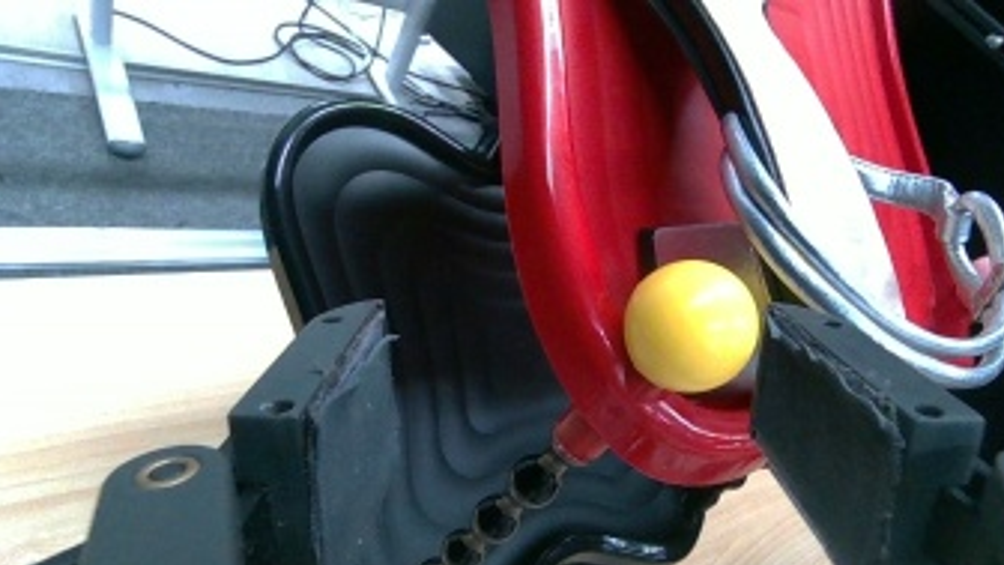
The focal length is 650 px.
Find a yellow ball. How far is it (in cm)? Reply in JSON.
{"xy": [691, 318], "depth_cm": 14.6}
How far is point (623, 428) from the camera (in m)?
0.170
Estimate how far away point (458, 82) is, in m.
2.285
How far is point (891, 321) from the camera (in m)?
0.109
